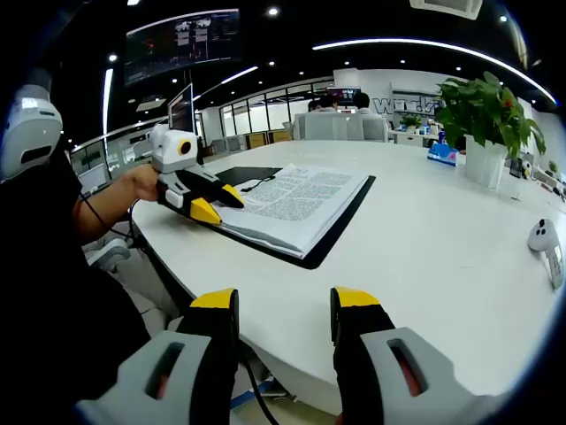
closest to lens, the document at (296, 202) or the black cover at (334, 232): black cover
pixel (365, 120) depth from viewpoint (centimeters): 182.7
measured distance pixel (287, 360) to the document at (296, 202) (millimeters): 222
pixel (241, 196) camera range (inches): 13.7
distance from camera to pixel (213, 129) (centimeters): 554.3
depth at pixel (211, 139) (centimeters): 562.2
